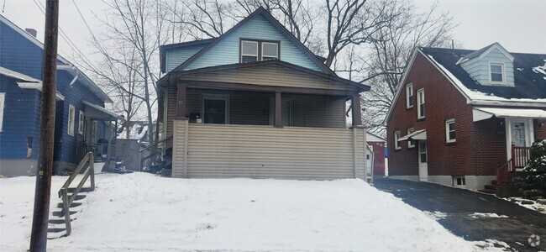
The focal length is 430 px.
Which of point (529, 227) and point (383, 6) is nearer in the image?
point (529, 227)

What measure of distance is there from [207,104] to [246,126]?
3.60 m

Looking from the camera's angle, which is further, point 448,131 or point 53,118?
point 448,131

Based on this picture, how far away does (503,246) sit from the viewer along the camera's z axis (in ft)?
29.4

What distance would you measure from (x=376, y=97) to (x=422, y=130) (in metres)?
15.5

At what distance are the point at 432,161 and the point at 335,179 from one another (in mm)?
7980

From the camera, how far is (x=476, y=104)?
17.1 m

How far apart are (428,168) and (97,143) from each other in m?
16.2

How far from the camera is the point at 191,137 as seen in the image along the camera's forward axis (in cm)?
1370

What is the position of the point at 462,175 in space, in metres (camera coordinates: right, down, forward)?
(7.92, 2.06, 17.81)

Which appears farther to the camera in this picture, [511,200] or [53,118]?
[511,200]

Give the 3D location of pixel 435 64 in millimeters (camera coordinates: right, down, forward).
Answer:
(7704, -2926, 20188)

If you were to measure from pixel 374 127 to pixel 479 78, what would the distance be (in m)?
17.8

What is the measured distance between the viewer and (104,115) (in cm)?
2095

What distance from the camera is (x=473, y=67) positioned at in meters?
19.4

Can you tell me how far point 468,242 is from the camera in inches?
356

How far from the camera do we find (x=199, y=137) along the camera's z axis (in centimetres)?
1378

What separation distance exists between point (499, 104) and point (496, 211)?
20.8 ft

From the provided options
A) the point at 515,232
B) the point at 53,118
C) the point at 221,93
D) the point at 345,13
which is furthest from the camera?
the point at 345,13

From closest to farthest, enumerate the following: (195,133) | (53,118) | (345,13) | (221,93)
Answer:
(53,118)
(195,133)
(221,93)
(345,13)

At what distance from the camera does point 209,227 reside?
349 inches

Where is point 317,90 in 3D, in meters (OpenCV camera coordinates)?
(1.54, -1.25, 14.89)

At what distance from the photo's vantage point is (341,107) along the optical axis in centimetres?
1819
